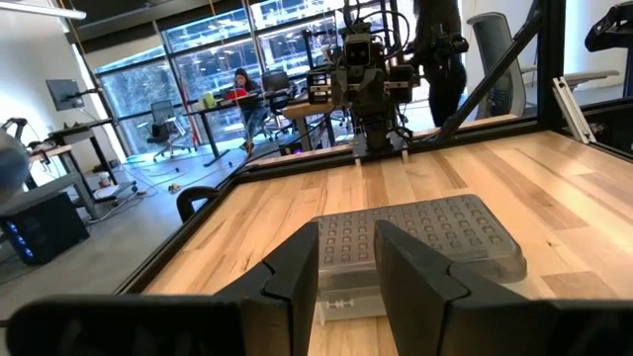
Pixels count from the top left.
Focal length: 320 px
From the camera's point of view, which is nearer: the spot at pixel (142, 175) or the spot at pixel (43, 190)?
The spot at pixel (43, 190).

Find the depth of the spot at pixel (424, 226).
0.33 m.

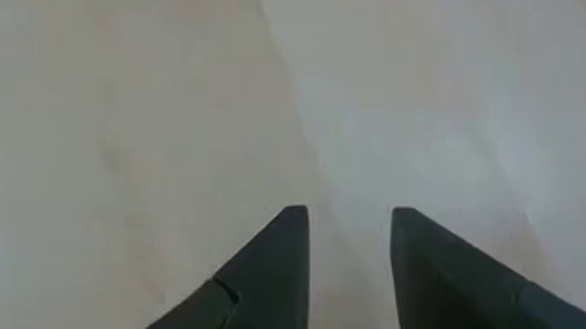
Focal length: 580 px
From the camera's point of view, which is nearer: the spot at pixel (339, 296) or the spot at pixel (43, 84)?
The spot at pixel (339, 296).

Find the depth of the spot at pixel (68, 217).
0.15 m.

